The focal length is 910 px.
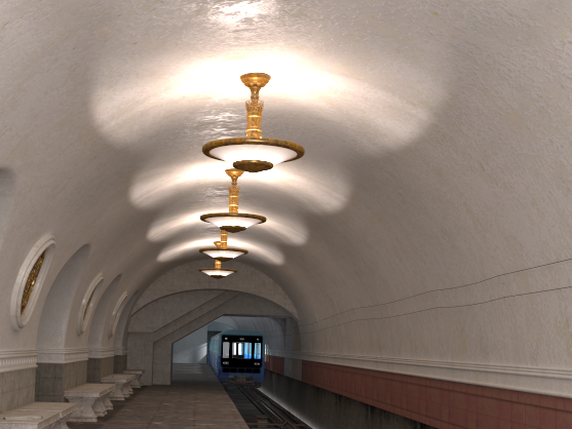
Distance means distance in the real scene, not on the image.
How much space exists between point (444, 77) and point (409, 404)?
7.74 metres

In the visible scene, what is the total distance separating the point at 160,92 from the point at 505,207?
139 inches

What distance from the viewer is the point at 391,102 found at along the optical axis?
8910 mm

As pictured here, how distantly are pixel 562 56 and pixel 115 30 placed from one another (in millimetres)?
3219

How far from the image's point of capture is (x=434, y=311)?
41.4ft

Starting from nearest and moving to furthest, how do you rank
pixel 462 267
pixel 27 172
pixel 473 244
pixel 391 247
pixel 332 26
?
pixel 332 26, pixel 27 172, pixel 473 244, pixel 462 267, pixel 391 247

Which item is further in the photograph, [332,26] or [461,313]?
[461,313]

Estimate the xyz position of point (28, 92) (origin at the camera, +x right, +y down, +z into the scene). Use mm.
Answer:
(-1976, -932, 6958)

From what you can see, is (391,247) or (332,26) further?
(391,247)

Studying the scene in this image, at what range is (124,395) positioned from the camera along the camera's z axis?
869 inches

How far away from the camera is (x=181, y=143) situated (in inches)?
453

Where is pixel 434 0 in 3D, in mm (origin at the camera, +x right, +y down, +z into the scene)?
(1040, -1497, 6597)

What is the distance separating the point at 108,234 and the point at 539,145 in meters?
8.77

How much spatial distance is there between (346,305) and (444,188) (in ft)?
31.3

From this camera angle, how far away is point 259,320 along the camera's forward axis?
143 feet

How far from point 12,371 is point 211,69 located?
4596 millimetres

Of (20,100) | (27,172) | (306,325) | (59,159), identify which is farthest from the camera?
(306,325)

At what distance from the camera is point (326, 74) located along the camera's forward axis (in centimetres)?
881

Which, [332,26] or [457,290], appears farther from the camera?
[457,290]

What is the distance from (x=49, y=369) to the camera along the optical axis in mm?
14939

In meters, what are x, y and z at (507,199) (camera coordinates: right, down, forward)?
(2.07, -0.13, 8.70)

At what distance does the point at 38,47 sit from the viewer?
6.39 m

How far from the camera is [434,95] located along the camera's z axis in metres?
8.21
